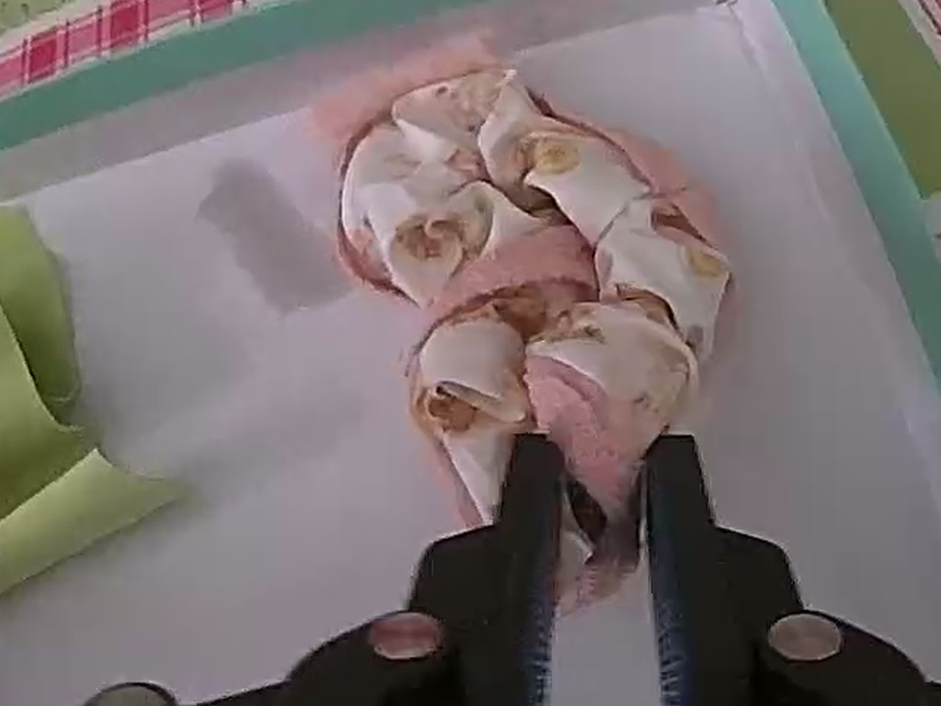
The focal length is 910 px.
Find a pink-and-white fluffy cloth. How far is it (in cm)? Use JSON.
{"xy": [555, 250], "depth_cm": 14.8}
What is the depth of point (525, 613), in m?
0.08
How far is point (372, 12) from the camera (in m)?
0.17
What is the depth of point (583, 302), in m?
0.14
